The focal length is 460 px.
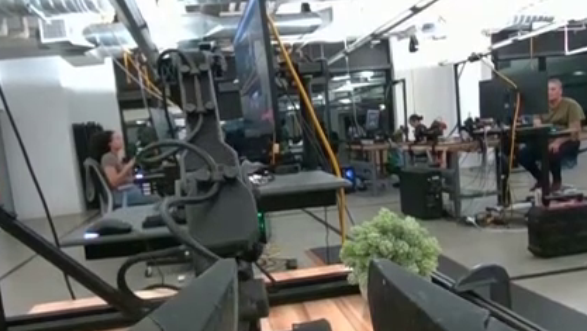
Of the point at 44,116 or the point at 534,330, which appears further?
the point at 44,116

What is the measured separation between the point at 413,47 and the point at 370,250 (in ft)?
16.83

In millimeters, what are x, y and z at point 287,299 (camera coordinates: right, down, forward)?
(-10, 219, 736)

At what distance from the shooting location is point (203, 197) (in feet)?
1.20

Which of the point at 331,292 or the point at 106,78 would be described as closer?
the point at 331,292

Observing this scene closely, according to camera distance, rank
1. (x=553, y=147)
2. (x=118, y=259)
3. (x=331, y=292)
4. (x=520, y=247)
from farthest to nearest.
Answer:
1. (x=553, y=147)
2. (x=520, y=247)
3. (x=118, y=259)
4. (x=331, y=292)

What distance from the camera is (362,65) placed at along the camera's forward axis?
5464mm

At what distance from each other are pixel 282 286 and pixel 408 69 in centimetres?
507.6

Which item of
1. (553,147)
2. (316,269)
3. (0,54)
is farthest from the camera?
(0,54)

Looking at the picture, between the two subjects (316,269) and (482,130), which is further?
(482,130)

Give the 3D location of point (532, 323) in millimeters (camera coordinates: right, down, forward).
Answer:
(308, 204, 592)

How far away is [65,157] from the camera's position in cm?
482.8

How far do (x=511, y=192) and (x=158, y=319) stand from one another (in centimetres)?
532.8

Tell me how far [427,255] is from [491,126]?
4.27 metres

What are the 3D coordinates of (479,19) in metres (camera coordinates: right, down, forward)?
(2.117, -1.668, 5.467)

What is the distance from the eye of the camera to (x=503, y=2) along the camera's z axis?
5.47 m

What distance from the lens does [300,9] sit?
5.12 meters

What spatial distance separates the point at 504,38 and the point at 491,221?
2292 mm

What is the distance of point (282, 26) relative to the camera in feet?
16.80

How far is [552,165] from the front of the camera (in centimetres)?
419.2

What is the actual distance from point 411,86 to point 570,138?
1838mm

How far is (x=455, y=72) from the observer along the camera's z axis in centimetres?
543.5

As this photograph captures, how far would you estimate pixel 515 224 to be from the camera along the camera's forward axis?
176.79 inches
